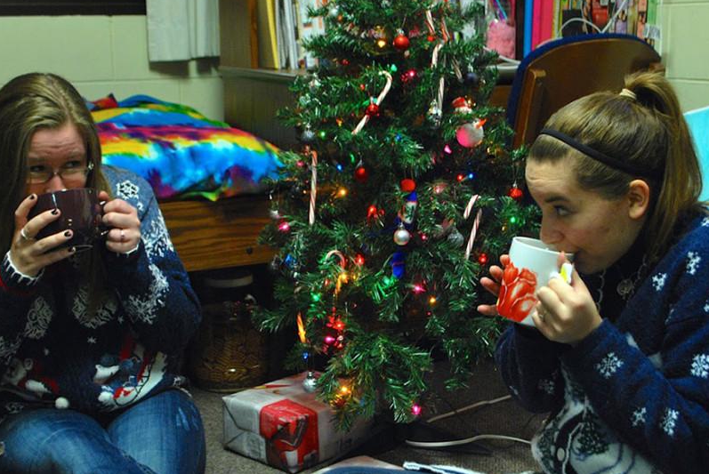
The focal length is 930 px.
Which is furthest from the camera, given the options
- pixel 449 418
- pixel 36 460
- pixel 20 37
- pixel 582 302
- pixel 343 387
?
pixel 20 37

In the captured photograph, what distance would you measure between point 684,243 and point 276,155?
139cm

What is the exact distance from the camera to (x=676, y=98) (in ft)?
3.71

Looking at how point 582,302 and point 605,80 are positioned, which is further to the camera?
point 605,80

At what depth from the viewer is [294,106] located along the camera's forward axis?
223cm

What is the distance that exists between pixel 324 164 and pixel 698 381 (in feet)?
3.42

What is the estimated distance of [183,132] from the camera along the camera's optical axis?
7.90 ft

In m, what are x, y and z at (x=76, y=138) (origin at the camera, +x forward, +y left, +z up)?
(1.58, 0.47, 0.17)

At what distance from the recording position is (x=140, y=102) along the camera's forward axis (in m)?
2.84

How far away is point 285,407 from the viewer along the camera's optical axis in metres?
1.99

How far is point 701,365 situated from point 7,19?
247 cm

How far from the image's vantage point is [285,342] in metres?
2.54

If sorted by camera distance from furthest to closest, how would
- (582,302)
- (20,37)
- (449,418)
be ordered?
(20,37) > (449,418) > (582,302)

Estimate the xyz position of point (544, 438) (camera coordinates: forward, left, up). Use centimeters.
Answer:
(121, -25, -26)

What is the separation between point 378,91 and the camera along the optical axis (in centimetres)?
186

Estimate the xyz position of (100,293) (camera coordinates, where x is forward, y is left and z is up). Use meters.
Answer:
(1.67, 0.46, -0.10)

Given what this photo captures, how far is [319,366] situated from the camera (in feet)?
7.80

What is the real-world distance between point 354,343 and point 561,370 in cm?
73

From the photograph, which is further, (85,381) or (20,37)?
(20,37)

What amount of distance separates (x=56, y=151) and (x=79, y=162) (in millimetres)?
52

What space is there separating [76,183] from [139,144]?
707 millimetres

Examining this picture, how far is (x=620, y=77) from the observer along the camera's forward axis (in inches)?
84.9
